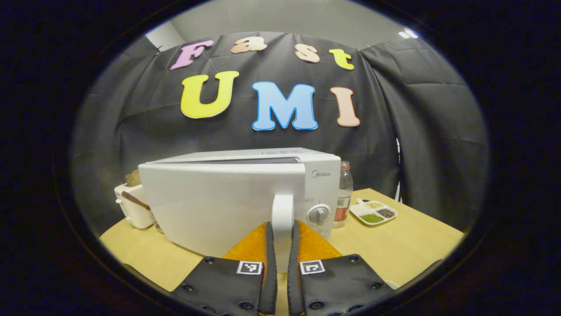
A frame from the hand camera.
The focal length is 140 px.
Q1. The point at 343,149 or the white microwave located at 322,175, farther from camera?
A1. point at 343,149

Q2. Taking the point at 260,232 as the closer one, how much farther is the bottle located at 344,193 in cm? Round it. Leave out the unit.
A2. 25

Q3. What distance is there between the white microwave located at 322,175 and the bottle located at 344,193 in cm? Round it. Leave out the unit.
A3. 17

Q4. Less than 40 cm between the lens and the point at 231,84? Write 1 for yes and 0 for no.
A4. 0

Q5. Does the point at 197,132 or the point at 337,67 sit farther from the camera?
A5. point at 337,67

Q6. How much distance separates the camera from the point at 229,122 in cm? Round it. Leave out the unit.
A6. 67

